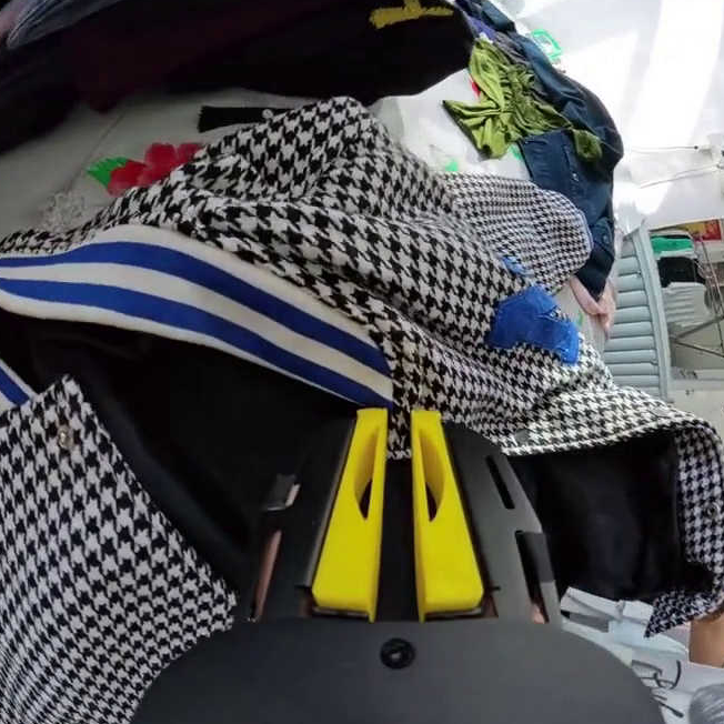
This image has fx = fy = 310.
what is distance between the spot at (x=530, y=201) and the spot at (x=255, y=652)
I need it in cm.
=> 48.8 cm.
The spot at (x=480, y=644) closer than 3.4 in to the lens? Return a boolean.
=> True
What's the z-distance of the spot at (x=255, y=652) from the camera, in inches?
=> 1.5 in.
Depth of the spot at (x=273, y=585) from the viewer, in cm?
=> 5.7 cm.
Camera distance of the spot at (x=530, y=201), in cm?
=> 36.1 cm.
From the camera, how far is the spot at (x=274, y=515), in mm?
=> 76 mm.
